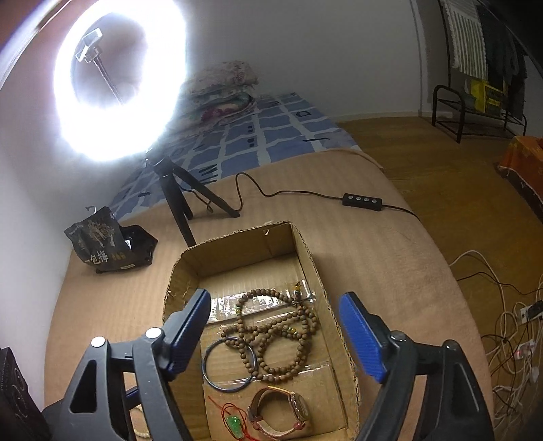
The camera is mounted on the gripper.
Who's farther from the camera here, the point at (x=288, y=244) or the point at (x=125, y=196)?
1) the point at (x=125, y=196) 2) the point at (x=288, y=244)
1) the point at (x=125, y=196)
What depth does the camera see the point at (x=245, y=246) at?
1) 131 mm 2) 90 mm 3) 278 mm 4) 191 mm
3) 278 mm
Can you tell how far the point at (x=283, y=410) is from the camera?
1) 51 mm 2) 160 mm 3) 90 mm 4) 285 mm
2) 160 mm
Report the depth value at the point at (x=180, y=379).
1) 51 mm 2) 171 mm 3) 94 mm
2) 171 mm
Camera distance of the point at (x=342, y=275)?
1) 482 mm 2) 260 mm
2) 260 mm
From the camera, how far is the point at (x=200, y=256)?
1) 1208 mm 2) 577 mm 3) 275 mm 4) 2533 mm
3) 275 mm
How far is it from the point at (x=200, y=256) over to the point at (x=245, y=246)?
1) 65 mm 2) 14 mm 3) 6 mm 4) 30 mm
1) 65 mm
